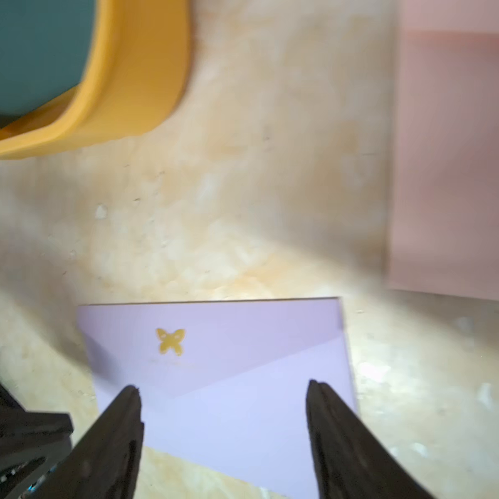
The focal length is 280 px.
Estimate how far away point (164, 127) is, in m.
0.175
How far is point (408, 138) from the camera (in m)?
0.113
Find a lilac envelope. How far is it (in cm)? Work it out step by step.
Pixel: (224, 396)
Edge pixels: (215, 302), (219, 471)
Apparent span = sqrt((219 - 215)**2 + (471 - 302)**2) = 169 px
Physical span ~ 11.2 cm
Depth = focal length * physical span / apparent span = 280 * 11.2 / 169 = 18.6 cm
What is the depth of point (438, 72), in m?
0.106
